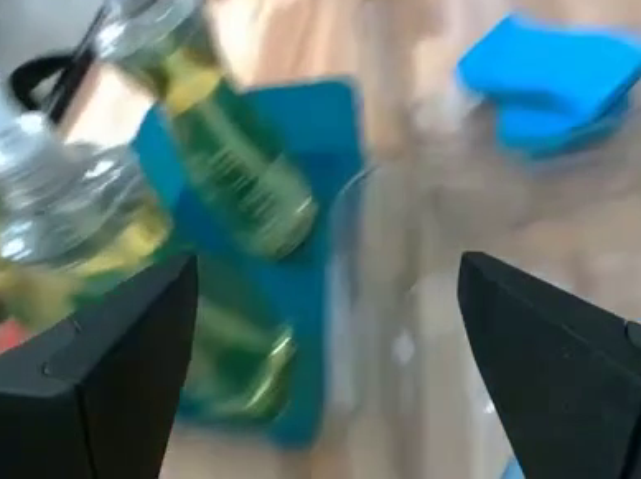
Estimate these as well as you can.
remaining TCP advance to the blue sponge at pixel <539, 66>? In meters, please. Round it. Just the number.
0.27
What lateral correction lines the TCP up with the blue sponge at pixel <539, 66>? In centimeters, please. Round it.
right: 16
